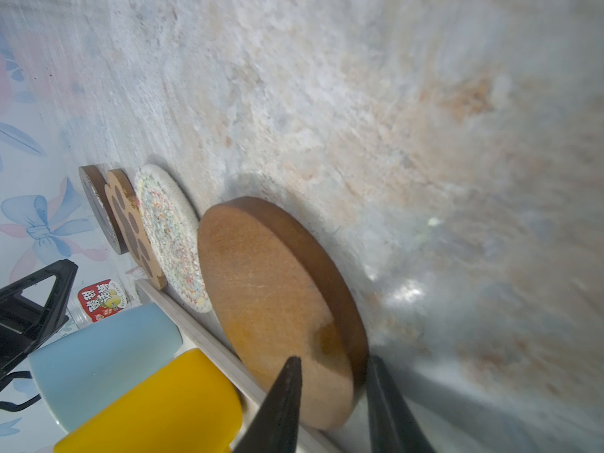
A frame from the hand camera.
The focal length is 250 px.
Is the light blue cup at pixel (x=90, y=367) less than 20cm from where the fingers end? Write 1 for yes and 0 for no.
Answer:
0
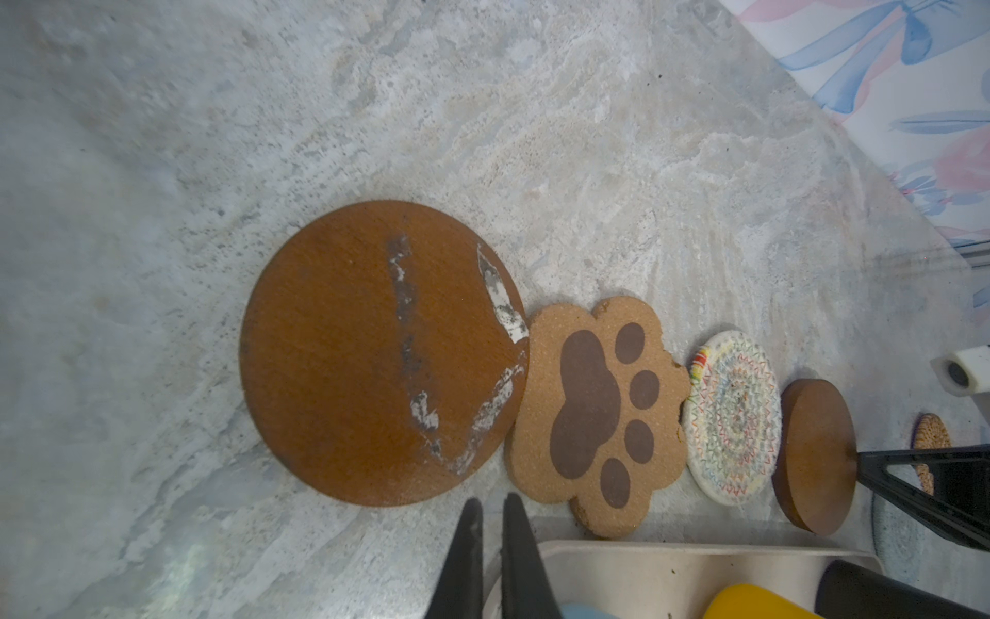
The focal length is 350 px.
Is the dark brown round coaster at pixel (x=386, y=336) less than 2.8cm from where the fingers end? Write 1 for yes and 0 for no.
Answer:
0
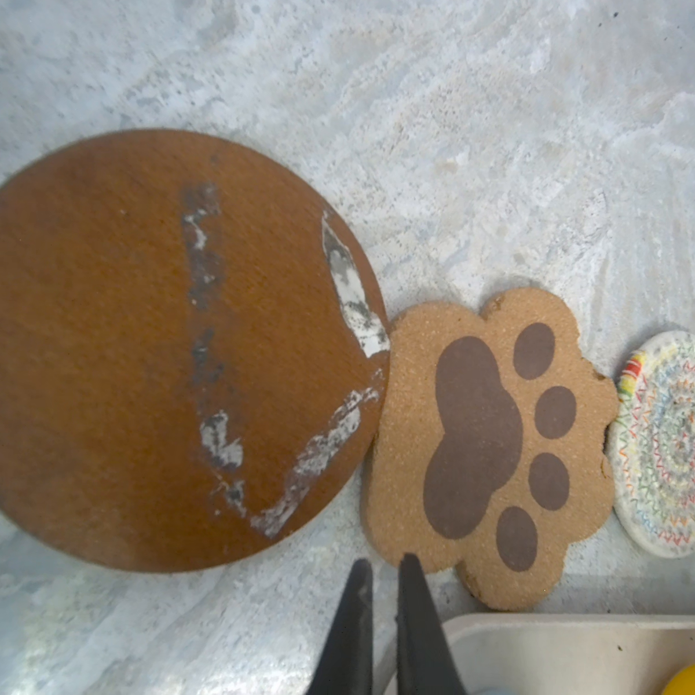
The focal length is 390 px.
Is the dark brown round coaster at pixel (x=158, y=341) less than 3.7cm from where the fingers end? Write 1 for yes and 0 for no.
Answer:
0
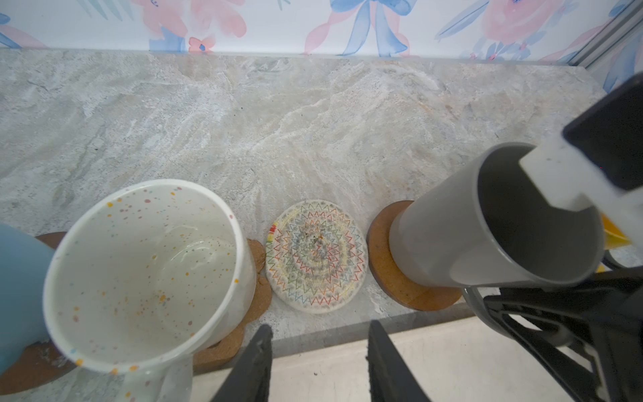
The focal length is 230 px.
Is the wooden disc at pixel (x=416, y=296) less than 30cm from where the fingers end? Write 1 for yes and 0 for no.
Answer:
1
